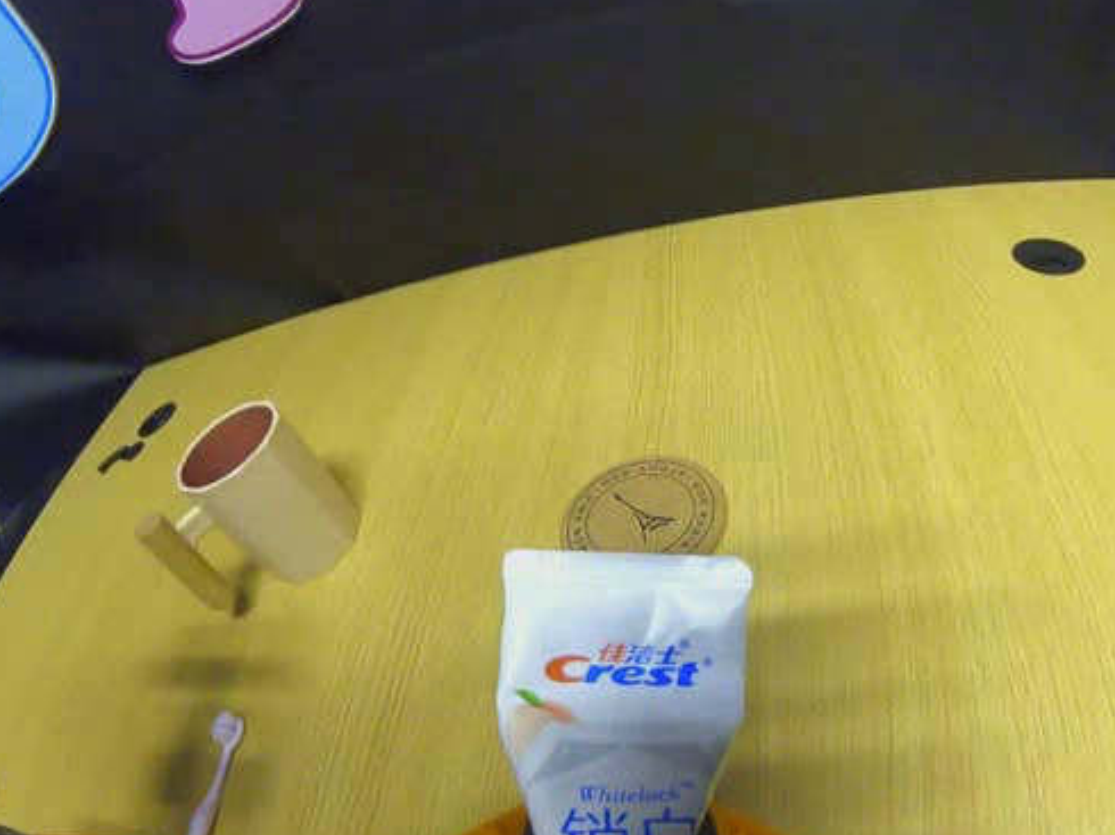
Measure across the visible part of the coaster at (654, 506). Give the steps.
True span ≈ 8.0 cm
Edges: (572, 505), (722, 505)
Apparent span = 722 − 572 = 150 px
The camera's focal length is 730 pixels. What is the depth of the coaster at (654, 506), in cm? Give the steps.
Distance = focal length × true span / apparent span = 730 × 8.0 / 150 = 38.9 cm
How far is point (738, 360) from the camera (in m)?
0.449
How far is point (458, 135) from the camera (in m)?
0.504
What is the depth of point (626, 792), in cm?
11.4
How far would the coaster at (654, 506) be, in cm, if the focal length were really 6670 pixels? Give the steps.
Distance = focal length × true span / apparent span = 6670 × 8.0 / 150 = 355.7 cm
